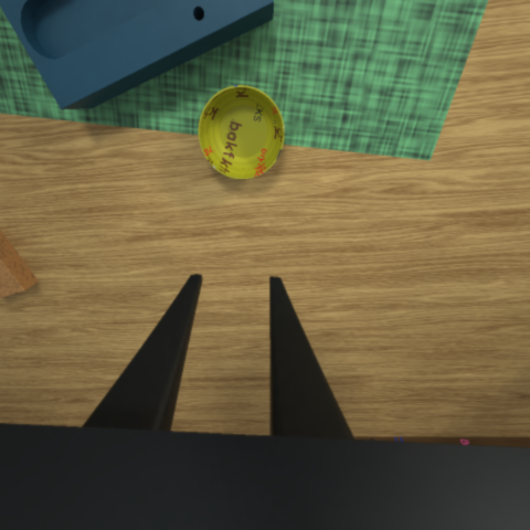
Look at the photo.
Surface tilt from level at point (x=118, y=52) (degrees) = 0
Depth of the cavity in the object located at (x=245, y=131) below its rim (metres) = 0.030
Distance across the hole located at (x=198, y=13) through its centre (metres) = 0.009
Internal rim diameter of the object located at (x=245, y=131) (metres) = 0.078
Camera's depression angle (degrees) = 62
